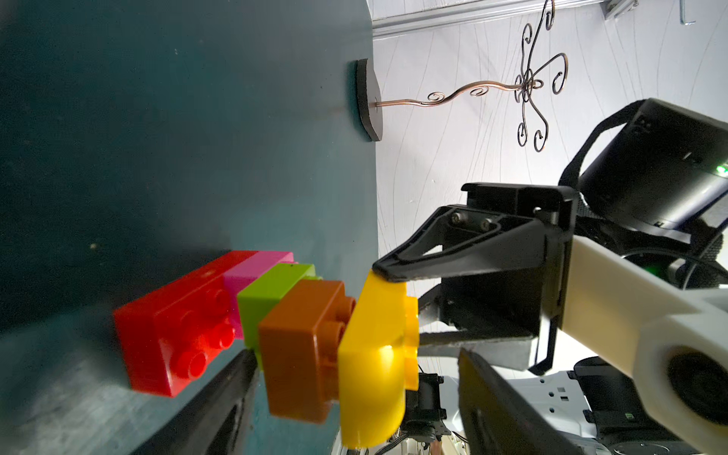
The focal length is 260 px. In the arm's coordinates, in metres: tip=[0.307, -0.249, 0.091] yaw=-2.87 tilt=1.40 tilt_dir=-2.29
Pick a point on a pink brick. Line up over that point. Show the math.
Pink brick: pixel (255, 267)
Going straight down, the gripper lands at: (226, 352)
Offset right in the image ≈ 0.007 m
Offset up in the image ≈ 0.033 m
Image right, in the arm's axes = (cos(yaw), sin(yaw)) = (cos(-2.87), sin(-2.87)) = (-0.963, -0.268)
Image up, in the arm's axes = (-sin(yaw), cos(yaw)) = (0.268, -0.963)
Move = offset right * image right + offset up * image up = 0.007 * (-0.963, -0.268) + 0.033 * (0.268, -0.963) = (0.002, -0.034) m
New position = tip + move = (0.307, -0.249) + (0.002, -0.034) = (0.309, -0.283) m
Distance to move = sqrt(0.002^2 + (-0.034)^2) = 0.034 m
Lined up already (within 0.02 m)? 0.034 >= 0.02, so no
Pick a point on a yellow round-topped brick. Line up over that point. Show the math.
Yellow round-topped brick: pixel (374, 355)
Going straight down, the gripper lands at: (226, 352)
Offset right in the image ≈ -0.027 m, after correcting for the viewing angle (in raw pixels, the point is right of the landing spot)
Offset up in the image ≈ 0.014 m
Image right, in the arm's axes = (cos(yaw), sin(yaw)) = (cos(-2.87), sin(-2.87)) = (-0.963, -0.268)
Image up, in the arm's axes = (-sin(yaw), cos(yaw)) = (0.268, -0.963)
Move = offset right * image right + offset up * image up = -0.027 * (-0.963, -0.268) + 0.014 * (0.268, -0.963) = (0.030, -0.006) m
New position = tip + move = (0.307, -0.249) + (0.030, -0.006) = (0.337, -0.255) m
Distance to move = sqrt(0.030^2 + (-0.006)^2) = 0.031 m
Lined up already (within 0.02 m)? 0.031 >= 0.02, so no
